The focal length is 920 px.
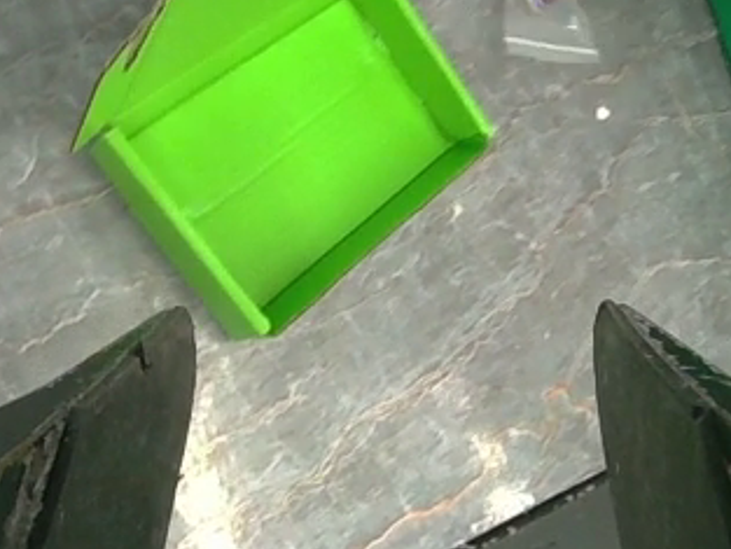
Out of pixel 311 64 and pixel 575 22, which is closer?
pixel 311 64

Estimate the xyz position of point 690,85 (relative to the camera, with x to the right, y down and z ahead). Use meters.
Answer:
(0.164, -0.096, 0.450)

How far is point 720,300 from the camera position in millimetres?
442

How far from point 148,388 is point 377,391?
0.225m

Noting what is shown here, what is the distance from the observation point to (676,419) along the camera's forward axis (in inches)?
4.11

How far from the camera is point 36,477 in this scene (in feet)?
0.292

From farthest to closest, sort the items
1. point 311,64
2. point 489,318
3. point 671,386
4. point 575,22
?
point 575,22 → point 489,318 → point 311,64 → point 671,386

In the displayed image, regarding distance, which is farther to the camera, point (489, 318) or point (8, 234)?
point (489, 318)

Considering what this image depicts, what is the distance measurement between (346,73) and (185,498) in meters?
0.165

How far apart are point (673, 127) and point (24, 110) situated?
0.982 feet

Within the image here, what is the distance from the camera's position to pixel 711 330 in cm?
43.5

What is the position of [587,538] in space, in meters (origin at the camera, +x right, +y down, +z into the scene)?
(0.092, 0.109, 0.383)

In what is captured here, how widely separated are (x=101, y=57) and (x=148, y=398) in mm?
213

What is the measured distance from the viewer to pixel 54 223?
0.970ft

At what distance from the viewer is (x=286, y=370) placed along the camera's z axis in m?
0.328

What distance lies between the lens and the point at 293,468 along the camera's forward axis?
326mm

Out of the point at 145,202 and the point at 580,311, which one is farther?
the point at 580,311

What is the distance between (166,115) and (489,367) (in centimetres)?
16.0

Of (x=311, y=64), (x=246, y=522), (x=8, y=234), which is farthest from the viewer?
(x=311, y=64)

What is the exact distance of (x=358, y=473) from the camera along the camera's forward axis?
1.109 ft

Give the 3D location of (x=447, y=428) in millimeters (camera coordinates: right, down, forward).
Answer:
(32, 59, 358)

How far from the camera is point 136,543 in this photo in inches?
4.75

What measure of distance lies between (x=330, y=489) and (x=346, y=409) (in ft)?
0.093
